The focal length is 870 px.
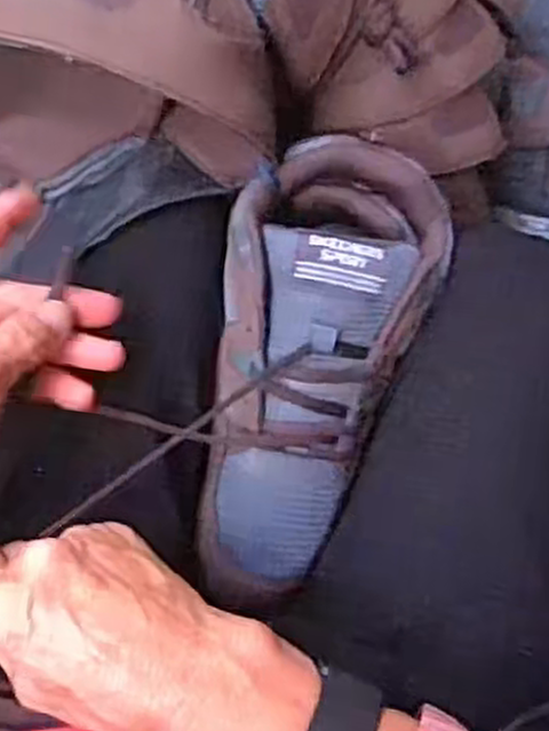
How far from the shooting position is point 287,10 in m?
0.40

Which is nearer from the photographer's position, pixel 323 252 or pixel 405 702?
pixel 323 252

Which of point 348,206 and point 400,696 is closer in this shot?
point 348,206

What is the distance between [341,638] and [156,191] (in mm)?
550

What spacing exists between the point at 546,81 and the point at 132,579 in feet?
1.87

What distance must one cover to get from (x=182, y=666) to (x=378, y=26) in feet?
1.05

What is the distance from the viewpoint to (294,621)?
836 mm

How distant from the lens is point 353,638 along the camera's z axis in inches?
32.85

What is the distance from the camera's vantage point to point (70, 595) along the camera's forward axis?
30.4 cm

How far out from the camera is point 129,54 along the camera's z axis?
0.34 m

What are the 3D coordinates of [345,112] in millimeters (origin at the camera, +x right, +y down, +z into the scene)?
(38, -136, 475)

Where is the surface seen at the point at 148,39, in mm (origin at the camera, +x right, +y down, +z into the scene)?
(-50, -127, 343)

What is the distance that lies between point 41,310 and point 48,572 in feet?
0.35

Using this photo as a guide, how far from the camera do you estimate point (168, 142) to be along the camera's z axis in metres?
0.43

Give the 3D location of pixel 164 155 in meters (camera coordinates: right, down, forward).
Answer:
(-0.055, -0.104, 0.432)

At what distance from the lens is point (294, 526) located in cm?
43.3

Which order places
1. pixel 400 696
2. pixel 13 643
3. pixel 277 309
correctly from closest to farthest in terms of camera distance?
pixel 13 643 < pixel 277 309 < pixel 400 696

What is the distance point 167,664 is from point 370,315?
18.8cm

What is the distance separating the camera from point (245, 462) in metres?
0.42

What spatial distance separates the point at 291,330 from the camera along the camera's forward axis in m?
0.41

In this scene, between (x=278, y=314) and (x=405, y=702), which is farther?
(x=405, y=702)

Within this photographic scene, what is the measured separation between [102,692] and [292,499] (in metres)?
0.15

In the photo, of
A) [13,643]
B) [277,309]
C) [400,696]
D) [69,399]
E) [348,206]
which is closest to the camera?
[13,643]
